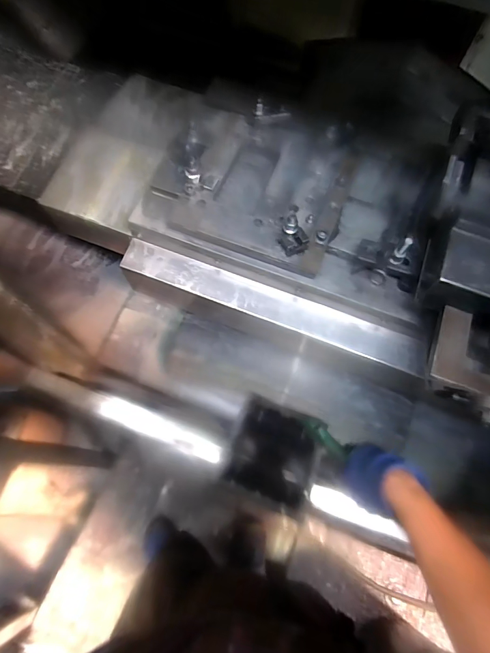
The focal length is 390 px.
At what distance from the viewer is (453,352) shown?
0.63 m

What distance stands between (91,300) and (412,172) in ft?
3.17

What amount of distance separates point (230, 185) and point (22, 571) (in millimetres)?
1378

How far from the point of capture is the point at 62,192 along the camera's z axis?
3.028ft

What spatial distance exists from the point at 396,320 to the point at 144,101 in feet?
2.73

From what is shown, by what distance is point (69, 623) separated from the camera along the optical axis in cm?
117.3

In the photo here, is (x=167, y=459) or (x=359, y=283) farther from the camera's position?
(x=167, y=459)

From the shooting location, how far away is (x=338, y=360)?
936mm

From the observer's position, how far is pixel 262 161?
865 millimetres

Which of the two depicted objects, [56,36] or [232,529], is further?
[56,36]

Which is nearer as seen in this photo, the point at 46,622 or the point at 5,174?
the point at 5,174

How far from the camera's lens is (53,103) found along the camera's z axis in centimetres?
103.4

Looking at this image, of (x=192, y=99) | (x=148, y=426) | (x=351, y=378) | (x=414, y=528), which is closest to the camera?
(x=414, y=528)

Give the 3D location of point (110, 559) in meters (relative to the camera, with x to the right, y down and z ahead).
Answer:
(-0.427, 0.744, 1.238)

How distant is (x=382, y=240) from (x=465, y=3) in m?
1.06

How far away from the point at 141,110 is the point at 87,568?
4.415 feet

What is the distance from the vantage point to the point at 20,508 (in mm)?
1277

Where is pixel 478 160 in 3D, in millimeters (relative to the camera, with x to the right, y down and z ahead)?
(472, -336, 785)

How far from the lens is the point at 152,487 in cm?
127.2

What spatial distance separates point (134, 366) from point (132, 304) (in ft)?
0.71

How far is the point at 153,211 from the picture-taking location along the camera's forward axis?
822 millimetres

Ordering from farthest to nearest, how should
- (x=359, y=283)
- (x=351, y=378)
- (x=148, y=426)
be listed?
(x=148, y=426)
(x=351, y=378)
(x=359, y=283)

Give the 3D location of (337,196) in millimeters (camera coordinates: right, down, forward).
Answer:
(193, -271, 811)
